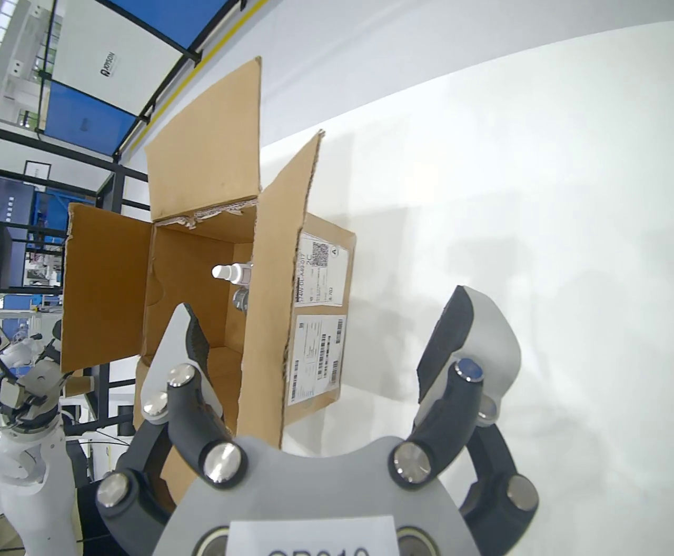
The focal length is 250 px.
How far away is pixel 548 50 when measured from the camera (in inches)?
8.56

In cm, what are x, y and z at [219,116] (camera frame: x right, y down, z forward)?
(-11.6, -17.3, 26.3)

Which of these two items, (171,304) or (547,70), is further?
(171,304)

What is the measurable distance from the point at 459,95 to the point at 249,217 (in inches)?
11.38

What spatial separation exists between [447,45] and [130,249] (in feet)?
4.091

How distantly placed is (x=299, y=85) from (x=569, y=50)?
5.130ft

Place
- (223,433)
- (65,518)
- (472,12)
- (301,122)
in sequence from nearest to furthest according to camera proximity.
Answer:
(223,433) → (65,518) → (472,12) → (301,122)

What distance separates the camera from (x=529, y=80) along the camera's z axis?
9.03 inches

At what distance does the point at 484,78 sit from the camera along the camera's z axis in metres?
0.257

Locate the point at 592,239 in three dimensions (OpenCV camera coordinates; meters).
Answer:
(0.224, -0.033, 0.198)

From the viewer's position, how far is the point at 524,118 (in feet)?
0.763

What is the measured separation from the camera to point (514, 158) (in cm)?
23.8

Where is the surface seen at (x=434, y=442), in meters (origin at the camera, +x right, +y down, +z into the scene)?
(0.026, 0.039, 0.061)

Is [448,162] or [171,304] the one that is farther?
[171,304]

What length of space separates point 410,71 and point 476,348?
1289 millimetres

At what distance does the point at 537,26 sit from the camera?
702 mm

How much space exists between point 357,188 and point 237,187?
17.1 cm

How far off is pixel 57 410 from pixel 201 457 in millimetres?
517

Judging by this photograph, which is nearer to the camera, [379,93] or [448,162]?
[448,162]

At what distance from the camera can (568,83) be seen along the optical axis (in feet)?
0.686

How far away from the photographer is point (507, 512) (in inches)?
2.18

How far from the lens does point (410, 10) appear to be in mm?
998

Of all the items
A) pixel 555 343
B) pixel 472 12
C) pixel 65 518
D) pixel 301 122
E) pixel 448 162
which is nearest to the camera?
pixel 555 343
